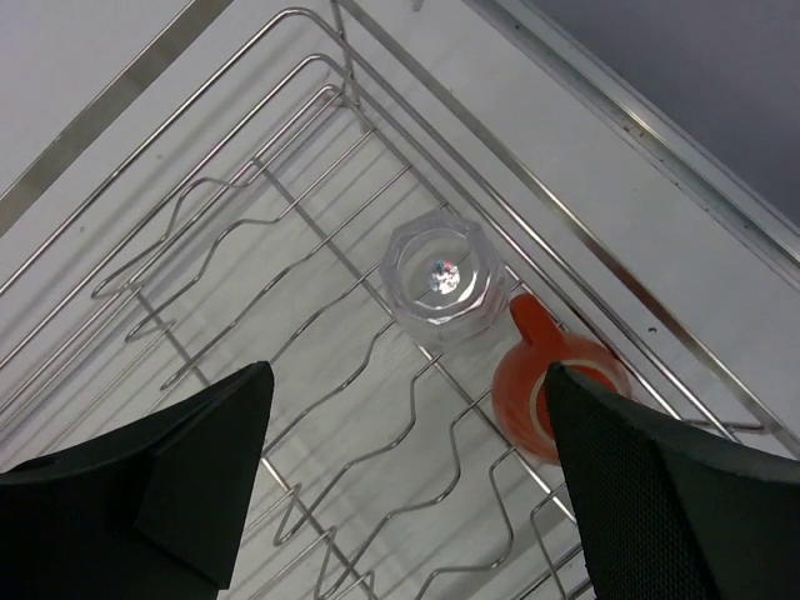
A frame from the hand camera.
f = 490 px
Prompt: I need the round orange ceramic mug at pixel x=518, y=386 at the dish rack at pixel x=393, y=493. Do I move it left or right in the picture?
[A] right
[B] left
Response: [B] left

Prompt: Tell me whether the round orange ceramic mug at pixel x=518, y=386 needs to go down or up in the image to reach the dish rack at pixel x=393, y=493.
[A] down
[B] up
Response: [A] down

